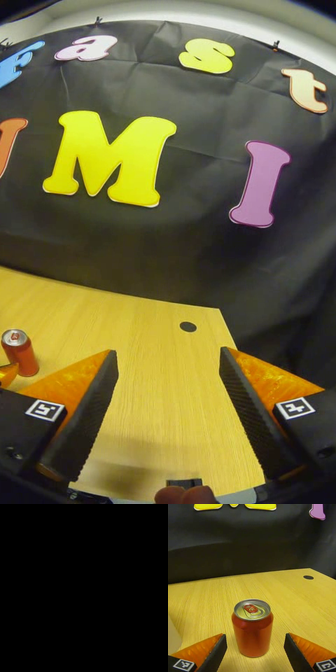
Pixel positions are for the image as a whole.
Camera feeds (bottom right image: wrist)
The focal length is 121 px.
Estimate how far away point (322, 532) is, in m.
0.566
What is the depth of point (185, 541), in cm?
37.8
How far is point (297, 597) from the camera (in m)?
0.391
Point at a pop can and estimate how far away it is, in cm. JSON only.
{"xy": [252, 627], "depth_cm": 14.9}
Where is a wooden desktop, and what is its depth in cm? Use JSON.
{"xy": [319, 608], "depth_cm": 32.9}
